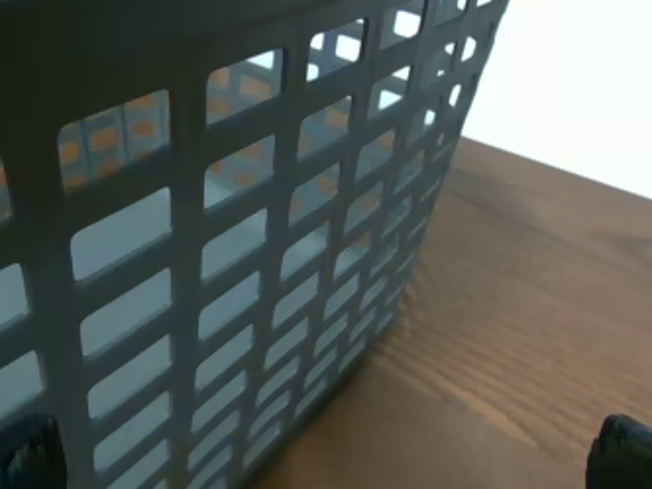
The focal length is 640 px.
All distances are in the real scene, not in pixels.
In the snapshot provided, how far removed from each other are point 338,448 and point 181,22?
278mm

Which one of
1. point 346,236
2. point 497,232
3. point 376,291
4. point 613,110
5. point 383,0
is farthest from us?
point 613,110

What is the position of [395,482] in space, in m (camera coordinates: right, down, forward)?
(0.036, 0.122, 0.332)

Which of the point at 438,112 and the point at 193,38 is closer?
the point at 193,38

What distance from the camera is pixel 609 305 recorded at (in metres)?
0.464

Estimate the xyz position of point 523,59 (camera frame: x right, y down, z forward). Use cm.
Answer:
(18.9, -17.8, 60.7)

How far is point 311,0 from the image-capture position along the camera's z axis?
0.456 feet

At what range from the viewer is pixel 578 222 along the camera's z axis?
0.550 m

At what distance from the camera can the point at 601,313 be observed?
0.455 meters

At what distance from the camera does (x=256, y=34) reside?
13.0 cm

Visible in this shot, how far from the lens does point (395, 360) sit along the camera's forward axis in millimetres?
400

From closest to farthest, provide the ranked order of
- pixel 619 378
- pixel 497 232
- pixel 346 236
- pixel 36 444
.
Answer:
pixel 36 444, pixel 346 236, pixel 619 378, pixel 497 232

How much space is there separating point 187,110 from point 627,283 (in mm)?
445

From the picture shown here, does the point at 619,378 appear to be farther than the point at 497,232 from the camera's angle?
No

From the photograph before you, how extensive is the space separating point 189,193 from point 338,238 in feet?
0.305

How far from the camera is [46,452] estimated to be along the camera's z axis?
0.309 feet

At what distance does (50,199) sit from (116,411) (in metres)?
0.073

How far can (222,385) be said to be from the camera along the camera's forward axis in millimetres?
212

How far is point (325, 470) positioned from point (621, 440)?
264 mm

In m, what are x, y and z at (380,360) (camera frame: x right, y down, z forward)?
(0.033, 0.071, 0.398)

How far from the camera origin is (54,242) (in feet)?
0.380

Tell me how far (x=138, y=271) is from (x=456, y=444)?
0.262m

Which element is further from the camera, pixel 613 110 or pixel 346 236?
pixel 613 110
